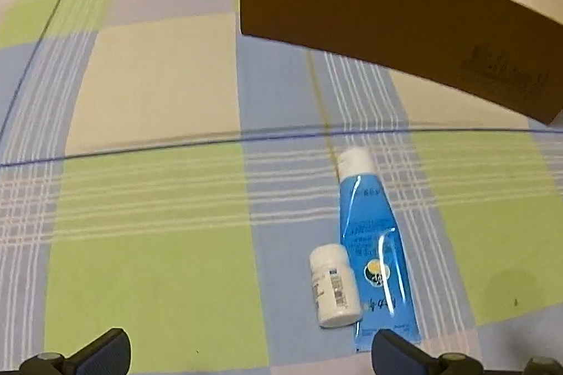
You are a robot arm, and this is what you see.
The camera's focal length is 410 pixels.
To turn away from the glossy blue tube, should the wrist camera pan right or left? Left
If this photo were printed on thin paper, held up to a light and viewed from the back, on which side would the glossy blue tube be: left or right? Left
